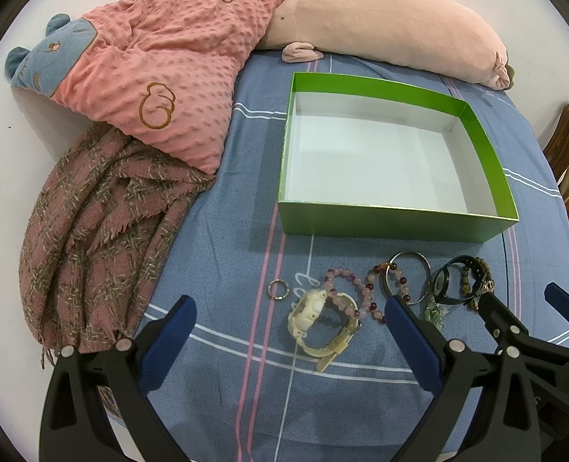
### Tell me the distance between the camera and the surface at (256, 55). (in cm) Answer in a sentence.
The surface at (256, 55) sits about 41.3 cm away.

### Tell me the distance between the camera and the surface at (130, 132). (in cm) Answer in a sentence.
The surface at (130, 132) sits about 19.7 cm away.

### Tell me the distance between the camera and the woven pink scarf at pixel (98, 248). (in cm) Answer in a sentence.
The woven pink scarf at pixel (98, 248) sits about 20.7 cm away.

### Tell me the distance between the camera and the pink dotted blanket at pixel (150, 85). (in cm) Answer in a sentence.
The pink dotted blanket at pixel (150, 85) sits about 18.5 cm away.

